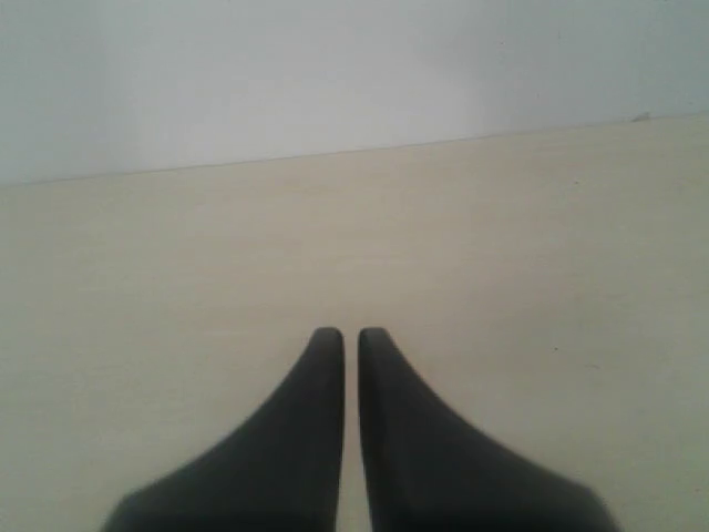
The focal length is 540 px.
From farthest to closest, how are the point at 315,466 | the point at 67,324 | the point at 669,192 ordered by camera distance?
the point at 669,192 > the point at 67,324 > the point at 315,466

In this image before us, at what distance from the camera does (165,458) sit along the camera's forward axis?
1.046ft

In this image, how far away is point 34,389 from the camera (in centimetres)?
37.1

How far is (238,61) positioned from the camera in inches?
23.28

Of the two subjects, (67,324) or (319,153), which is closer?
(67,324)

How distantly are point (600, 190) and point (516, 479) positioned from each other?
54.4 cm

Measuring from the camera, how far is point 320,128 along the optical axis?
2.105 ft

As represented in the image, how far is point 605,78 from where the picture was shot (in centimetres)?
63.4

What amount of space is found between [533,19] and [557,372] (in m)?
0.407

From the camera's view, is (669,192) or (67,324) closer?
(67,324)

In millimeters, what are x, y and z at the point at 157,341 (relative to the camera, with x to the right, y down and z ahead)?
(-143, 74, 402)

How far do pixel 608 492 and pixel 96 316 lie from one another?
37.1 cm

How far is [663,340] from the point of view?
37.2 centimetres

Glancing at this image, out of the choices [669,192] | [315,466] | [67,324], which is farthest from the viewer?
[669,192]

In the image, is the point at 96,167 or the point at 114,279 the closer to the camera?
the point at 114,279

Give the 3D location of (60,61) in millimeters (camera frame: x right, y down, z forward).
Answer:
(-307, -189, 579)

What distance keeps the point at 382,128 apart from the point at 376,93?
0.043 m

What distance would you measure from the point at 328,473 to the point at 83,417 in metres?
0.342

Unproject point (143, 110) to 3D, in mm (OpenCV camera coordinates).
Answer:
(-234, -147, 614)

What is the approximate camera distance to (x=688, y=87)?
0.647 m

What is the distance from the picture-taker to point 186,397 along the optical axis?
0.356 metres

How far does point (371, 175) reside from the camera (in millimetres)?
612

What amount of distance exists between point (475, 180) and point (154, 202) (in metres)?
0.346
